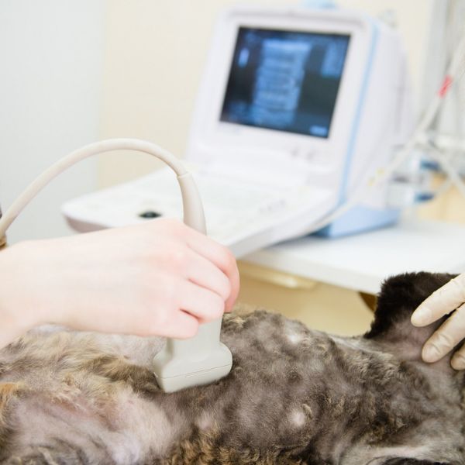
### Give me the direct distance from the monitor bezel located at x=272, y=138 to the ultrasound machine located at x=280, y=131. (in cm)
About 1.7 cm

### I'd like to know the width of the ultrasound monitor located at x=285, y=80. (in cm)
About 19.7 cm

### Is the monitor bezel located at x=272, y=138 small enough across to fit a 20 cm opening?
Nope

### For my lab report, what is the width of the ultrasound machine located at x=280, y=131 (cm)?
About 38.7 cm

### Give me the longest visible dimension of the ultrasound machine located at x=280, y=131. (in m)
About 0.591 m

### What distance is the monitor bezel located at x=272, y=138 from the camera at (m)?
About 1.549 m

